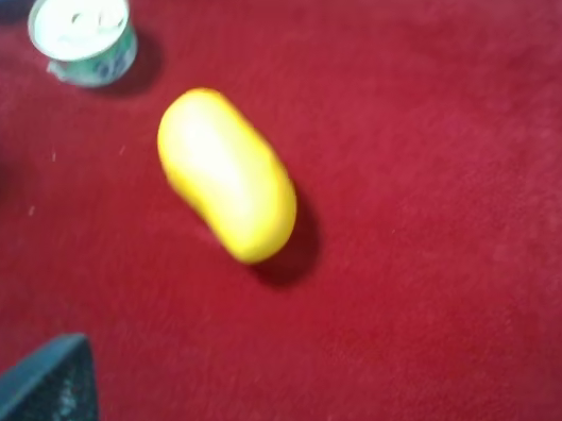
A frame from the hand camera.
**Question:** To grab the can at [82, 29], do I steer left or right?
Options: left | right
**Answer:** left

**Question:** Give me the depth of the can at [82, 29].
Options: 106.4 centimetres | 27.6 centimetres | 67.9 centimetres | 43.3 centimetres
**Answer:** 43.3 centimetres

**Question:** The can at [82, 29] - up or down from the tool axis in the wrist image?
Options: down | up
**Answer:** up

